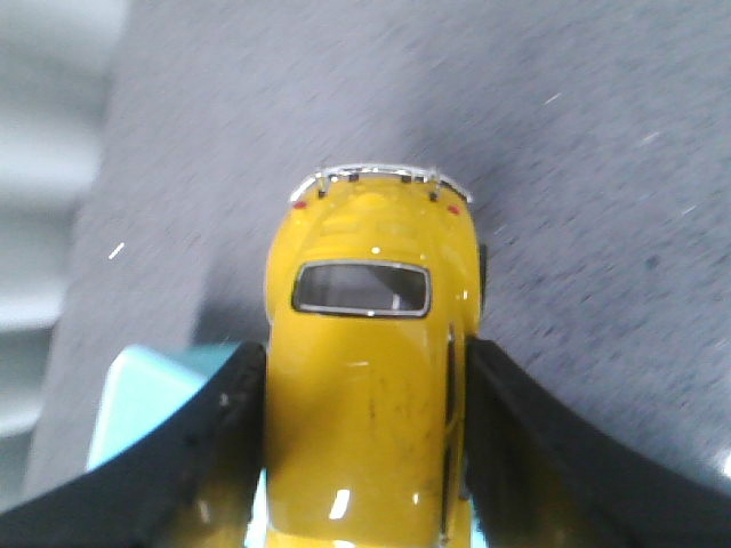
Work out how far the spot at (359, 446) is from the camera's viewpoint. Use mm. 95 mm
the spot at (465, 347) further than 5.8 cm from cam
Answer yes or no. yes
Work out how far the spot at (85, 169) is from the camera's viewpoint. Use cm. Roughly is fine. 43 cm
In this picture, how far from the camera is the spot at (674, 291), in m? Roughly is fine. 0.26 m
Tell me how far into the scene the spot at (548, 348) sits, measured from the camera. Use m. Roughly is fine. 0.28 m
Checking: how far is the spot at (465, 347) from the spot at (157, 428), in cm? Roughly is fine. 6 cm
